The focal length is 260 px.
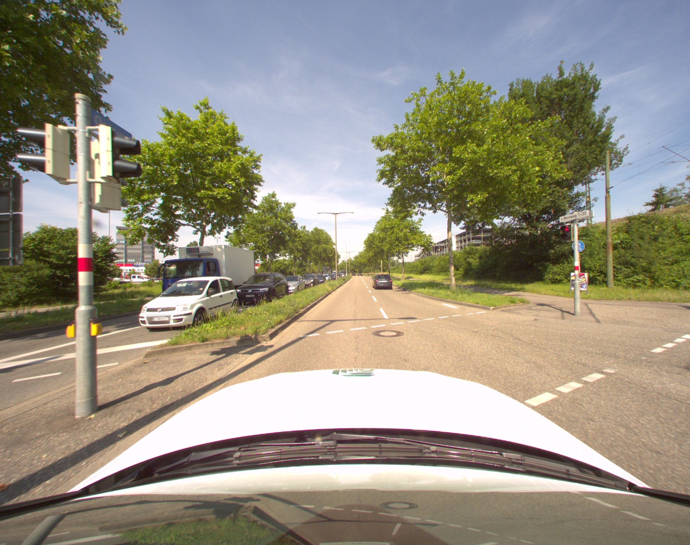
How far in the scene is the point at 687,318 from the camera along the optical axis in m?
7.42

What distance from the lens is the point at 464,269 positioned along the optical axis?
39060 mm

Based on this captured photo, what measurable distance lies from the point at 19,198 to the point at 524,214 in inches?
1255

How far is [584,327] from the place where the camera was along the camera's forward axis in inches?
267

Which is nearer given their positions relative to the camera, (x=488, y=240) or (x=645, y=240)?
(x=645, y=240)

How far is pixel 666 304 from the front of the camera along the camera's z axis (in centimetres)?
942

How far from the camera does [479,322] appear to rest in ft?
25.1

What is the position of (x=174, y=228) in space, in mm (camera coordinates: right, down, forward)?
(-14052, -3350, 20731)

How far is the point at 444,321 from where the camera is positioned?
25.0 feet

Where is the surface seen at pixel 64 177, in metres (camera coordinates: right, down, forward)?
(-3.15, -1.02, 2.85)

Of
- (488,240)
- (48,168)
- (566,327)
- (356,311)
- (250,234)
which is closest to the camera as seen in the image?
(48,168)

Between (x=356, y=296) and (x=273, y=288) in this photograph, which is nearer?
(x=273, y=288)

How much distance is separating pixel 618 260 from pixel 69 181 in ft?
77.5

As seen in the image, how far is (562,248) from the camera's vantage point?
20.9m

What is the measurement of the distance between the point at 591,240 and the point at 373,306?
1694 cm

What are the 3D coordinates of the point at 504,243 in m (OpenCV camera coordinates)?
(15.11, -2.62, 25.22)

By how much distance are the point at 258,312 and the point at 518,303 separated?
35.2ft

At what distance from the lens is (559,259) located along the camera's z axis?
2231 centimetres

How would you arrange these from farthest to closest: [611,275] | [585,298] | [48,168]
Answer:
[611,275] → [585,298] → [48,168]

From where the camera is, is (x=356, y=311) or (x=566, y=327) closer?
(x=566, y=327)

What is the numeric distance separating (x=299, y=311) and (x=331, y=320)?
105cm

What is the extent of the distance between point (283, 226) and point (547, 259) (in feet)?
93.3

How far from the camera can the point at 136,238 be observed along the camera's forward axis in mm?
17883
